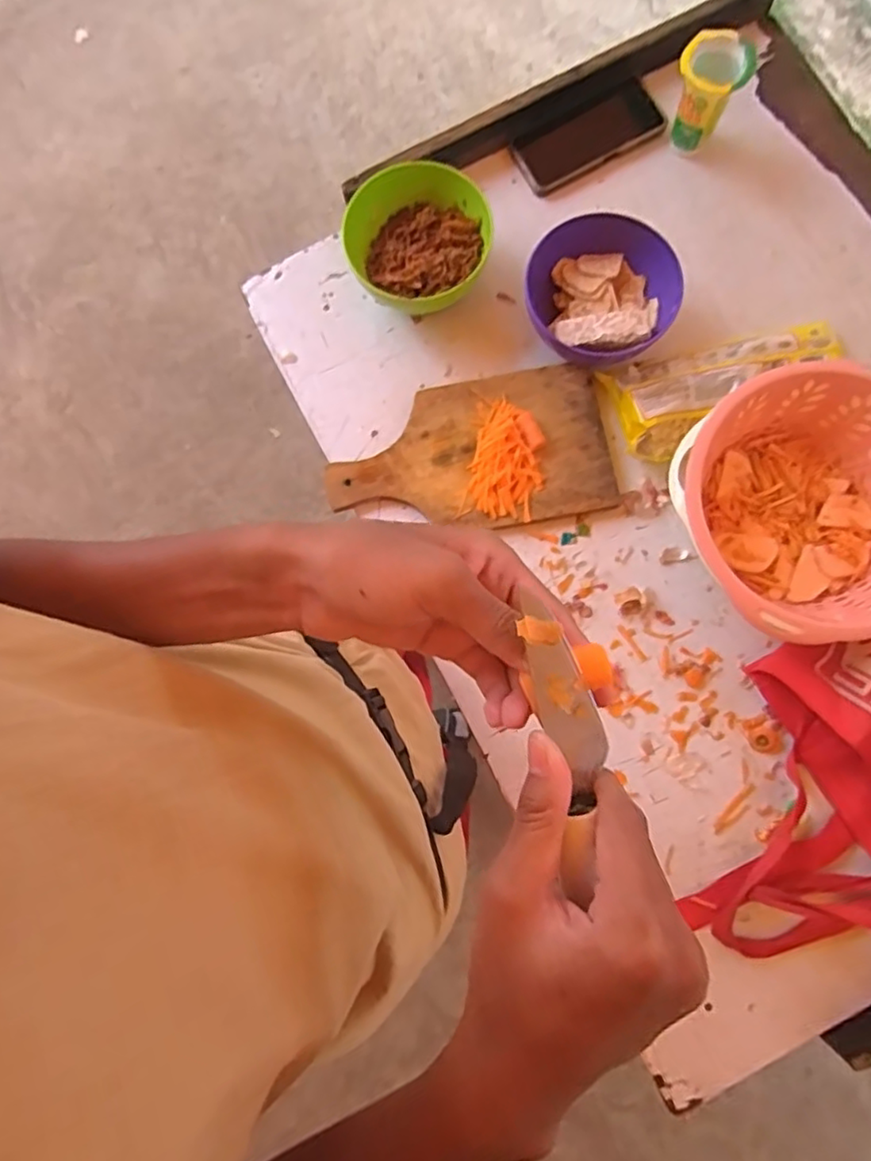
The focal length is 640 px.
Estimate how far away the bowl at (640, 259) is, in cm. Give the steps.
Endpoints: (525, 290), (684, 290)
True span ≈ 16.4 cm
Span in the image = 684 - 525 = 159 px
Depth = focal length × true span / span in the image = 640 × 16.4 / 159 = 66.0 cm
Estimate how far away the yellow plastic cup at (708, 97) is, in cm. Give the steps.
Endpoints: (752, 42), (674, 147)
True span ≈ 13.8 cm
Span in the image = √((752 - 674)² + (147 - 42)²) = 131 px
Depth = focal length × true span / span in the image = 640 × 13.8 / 131 = 67.4 cm
